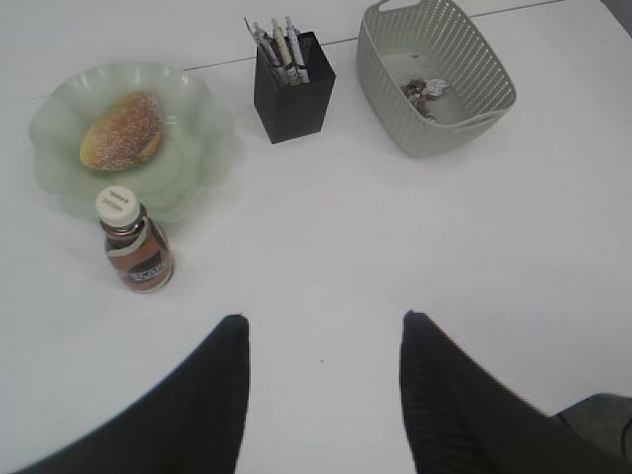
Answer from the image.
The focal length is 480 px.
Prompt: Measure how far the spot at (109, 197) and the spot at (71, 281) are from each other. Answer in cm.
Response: It comes to 18.0 cm.

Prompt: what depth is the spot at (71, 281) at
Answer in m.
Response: Somewhere near 0.519 m.

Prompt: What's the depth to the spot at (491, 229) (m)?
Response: 0.629 m.

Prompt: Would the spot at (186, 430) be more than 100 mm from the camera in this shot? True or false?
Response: false

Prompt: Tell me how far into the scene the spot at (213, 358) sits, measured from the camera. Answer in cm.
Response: Roughly 9.4 cm from the viewpoint.

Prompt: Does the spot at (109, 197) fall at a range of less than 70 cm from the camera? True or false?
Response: true

